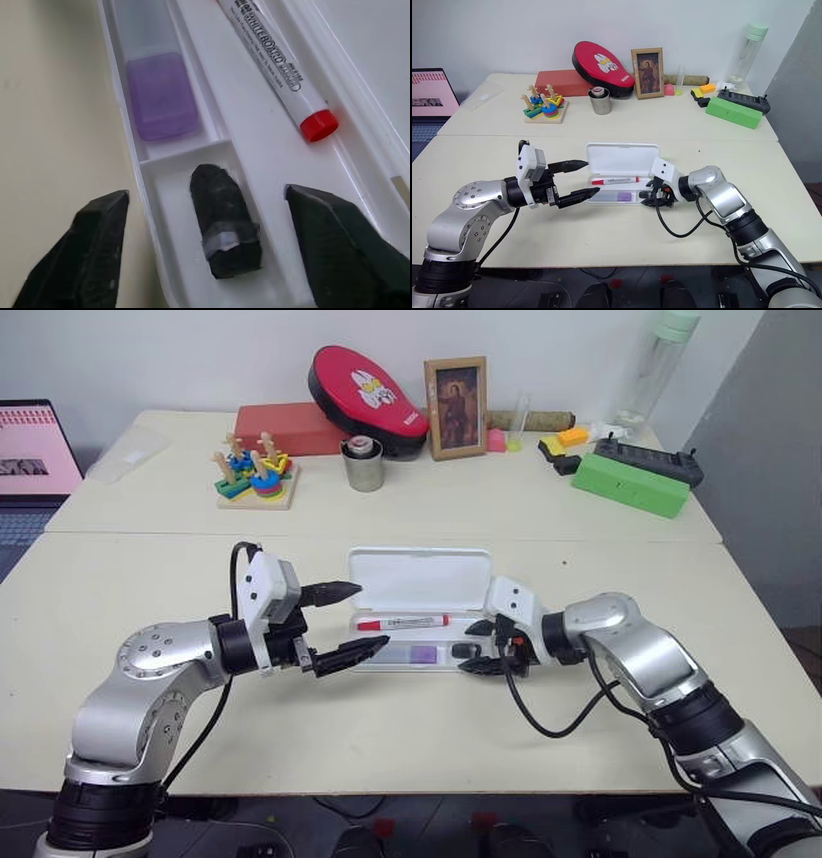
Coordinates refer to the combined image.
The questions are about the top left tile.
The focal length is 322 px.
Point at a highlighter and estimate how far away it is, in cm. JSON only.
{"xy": [154, 81], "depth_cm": 13.8}
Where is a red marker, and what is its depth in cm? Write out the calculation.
Pixel: (268, 53)
Endpoints: (254, 60), (282, 41)
Size in pixels = √((282 - 254)² + (60 - 41)²) = 34 px
Physical size ≈ 1.5 cm
Distance = focal length · physical size / size in pixels = 322 · 1.5 / 34 = 14.2 cm
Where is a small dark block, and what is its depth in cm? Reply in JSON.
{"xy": [224, 221], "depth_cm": 10.7}
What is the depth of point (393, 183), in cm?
11.7
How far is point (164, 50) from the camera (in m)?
0.15
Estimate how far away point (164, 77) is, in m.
0.14
